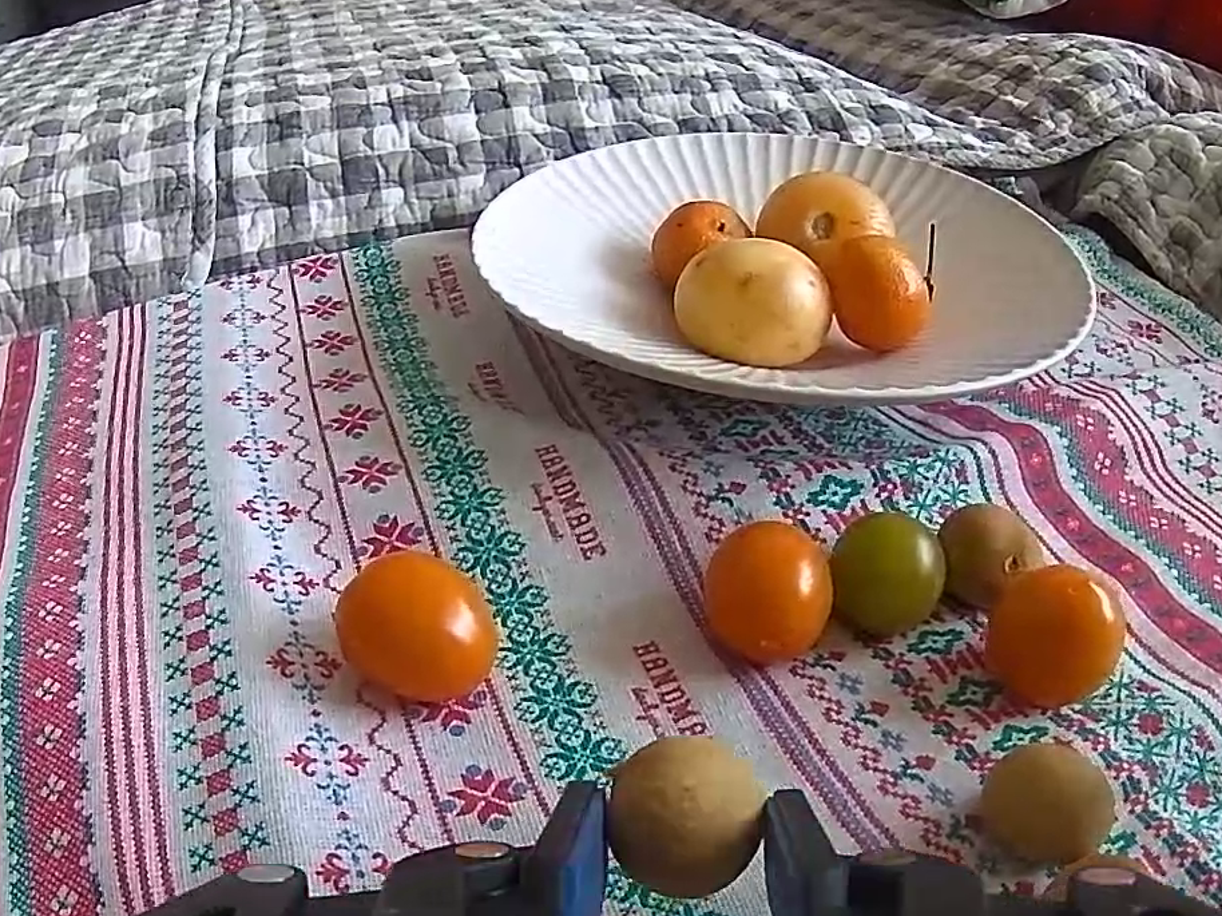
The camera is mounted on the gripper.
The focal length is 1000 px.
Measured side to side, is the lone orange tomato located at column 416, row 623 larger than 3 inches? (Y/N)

N

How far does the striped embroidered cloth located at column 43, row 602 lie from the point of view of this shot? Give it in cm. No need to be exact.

about 23 centimetres

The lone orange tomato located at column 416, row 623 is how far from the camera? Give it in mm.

about 213 millimetres

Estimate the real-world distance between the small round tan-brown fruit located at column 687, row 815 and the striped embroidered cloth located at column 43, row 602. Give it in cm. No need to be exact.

about 20 centimetres

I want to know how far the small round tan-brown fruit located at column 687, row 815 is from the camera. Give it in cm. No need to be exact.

about 14 centimetres

